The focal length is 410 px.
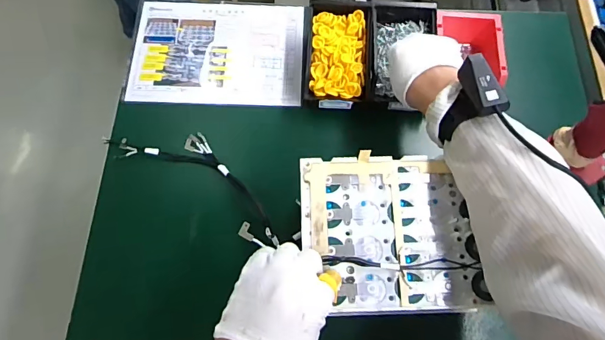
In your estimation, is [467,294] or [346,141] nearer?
[467,294]

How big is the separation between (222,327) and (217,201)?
0.28 m

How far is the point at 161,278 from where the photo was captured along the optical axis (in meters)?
0.60

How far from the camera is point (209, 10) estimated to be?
0.77m

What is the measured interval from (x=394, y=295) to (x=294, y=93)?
39.1 cm

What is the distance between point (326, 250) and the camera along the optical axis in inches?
18.31

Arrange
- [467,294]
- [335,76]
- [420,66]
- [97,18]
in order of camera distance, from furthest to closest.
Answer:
1. [97,18]
2. [335,76]
3. [420,66]
4. [467,294]

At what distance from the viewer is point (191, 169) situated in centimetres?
64.7

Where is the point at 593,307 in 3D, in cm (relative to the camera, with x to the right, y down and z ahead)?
(22.2, 10.5, 31.1)

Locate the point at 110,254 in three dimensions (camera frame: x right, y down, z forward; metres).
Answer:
(-0.281, 0.123, 0.609)

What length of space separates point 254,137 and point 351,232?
0.28 meters

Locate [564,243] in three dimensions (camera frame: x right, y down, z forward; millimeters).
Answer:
(217, 61, 340)

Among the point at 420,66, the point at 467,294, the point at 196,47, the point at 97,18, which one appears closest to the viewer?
the point at 467,294

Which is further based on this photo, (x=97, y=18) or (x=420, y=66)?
(x=97, y=18)

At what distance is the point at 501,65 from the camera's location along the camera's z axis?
2.109 feet

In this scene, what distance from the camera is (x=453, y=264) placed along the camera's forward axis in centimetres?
46.1

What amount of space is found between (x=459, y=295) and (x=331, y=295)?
160 millimetres

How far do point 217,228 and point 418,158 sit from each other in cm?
31.1

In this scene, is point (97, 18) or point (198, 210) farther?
point (97, 18)

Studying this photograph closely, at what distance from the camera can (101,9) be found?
1799 mm

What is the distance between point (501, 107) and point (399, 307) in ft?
0.78

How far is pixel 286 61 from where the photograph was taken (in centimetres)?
73.1

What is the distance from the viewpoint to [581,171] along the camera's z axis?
55.3 cm
